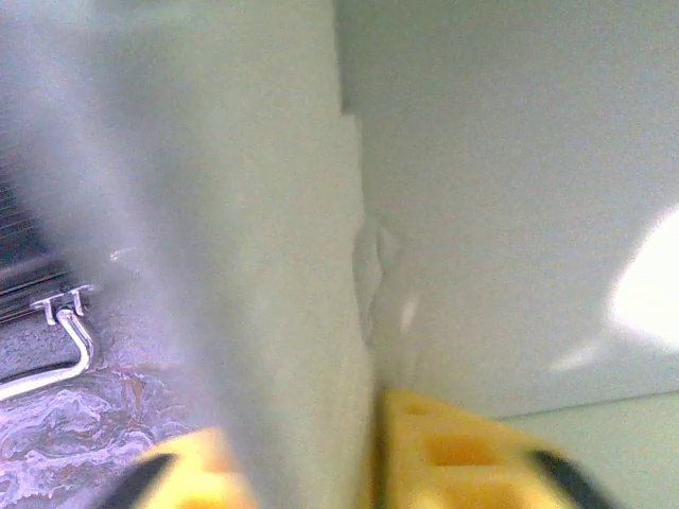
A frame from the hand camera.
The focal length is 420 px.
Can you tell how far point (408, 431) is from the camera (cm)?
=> 7.0
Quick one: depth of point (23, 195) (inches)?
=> 7.5
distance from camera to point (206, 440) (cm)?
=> 6.7
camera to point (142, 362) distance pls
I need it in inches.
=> 8.8
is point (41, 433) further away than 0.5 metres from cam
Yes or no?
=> No
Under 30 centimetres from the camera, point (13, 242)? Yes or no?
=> Yes
